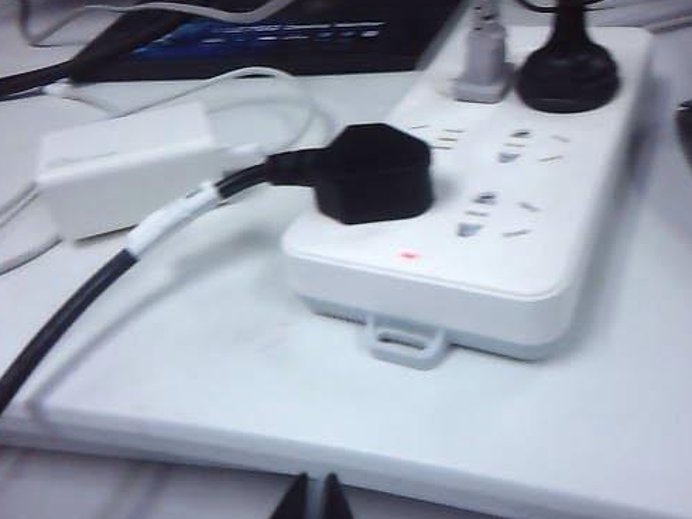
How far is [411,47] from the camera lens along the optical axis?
13.73 inches

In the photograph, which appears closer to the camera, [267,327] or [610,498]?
[610,498]

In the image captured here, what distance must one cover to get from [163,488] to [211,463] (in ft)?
0.09

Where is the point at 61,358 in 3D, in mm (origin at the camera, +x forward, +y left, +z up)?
(210, 90, -31)

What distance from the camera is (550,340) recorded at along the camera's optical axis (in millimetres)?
171

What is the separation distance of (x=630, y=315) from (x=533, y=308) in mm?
42

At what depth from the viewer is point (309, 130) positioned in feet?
1.01

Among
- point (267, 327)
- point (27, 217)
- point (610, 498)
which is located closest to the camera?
point (610, 498)

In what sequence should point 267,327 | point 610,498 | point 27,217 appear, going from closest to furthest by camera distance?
point 610,498 → point 267,327 → point 27,217

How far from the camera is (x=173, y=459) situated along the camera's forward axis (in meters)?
0.20

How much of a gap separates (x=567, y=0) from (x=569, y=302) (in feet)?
0.36

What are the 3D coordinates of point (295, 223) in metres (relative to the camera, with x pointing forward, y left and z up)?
(0.200, 0.016, 0.011)

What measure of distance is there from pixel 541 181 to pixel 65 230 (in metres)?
0.18

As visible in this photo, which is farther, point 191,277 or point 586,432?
point 191,277

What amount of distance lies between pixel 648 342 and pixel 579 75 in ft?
0.32

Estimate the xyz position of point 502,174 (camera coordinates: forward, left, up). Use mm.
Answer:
(203, -50, 27)

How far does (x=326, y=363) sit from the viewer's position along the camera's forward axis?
190 millimetres

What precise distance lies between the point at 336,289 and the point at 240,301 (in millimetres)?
43

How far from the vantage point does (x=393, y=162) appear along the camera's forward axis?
0.603 ft

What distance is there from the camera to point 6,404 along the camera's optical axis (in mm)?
189

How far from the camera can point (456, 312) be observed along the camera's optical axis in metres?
0.17

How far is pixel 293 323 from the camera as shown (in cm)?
20.5

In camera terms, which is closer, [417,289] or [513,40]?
[417,289]
